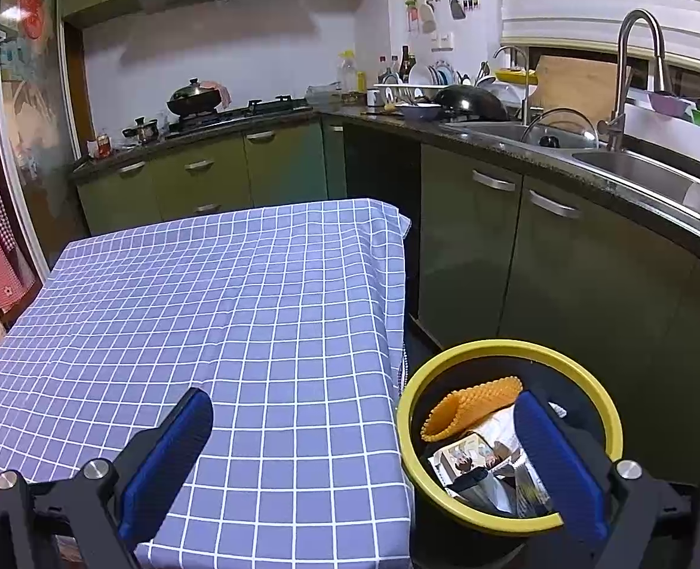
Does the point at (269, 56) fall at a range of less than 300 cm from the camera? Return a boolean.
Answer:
true
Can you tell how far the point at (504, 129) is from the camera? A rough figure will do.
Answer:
102 cm
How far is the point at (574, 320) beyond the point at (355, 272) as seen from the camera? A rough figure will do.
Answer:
19 cm
